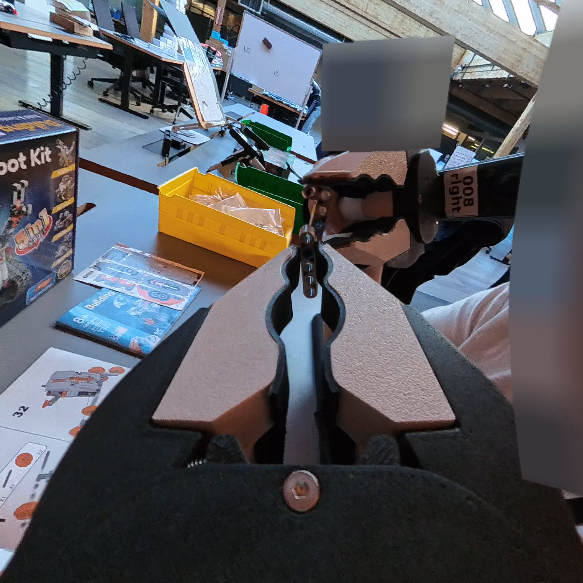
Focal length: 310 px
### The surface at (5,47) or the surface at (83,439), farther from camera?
surface at (5,47)

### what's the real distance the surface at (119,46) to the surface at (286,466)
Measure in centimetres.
527.1

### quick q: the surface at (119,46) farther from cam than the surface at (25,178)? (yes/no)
Yes.

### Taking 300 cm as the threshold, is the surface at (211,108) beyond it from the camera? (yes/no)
No.

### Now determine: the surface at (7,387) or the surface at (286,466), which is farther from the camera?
surface at (7,387)

